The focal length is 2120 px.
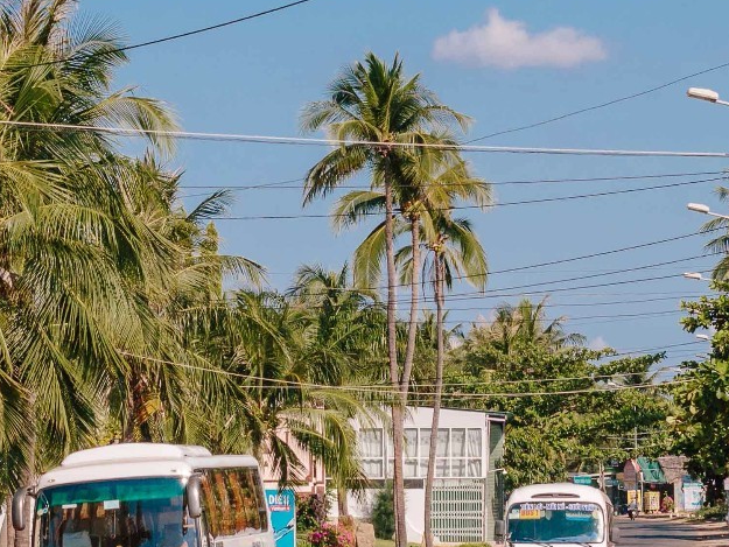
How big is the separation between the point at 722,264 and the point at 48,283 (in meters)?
45.0

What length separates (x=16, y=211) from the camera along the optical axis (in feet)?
99.4

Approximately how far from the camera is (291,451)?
63172 mm

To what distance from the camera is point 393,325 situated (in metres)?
63.4

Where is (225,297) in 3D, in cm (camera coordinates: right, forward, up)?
(-341, 5185, -60)

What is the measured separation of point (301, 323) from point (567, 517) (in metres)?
23.9

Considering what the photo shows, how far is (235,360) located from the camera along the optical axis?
54.5 meters

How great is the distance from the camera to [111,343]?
1242 inches

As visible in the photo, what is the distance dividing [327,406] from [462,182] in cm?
816

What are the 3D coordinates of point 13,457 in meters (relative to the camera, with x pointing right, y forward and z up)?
(-6.45, 38.51, -3.39)

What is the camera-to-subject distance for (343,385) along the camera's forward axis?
2625 inches

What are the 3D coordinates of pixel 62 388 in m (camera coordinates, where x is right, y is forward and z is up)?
(-4.59, 31.90, -1.76)

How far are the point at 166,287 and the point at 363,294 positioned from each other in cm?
3141

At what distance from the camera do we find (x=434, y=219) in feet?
208

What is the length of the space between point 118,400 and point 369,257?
19.6m

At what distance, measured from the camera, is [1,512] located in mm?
55609

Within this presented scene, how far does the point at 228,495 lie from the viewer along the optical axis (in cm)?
3230
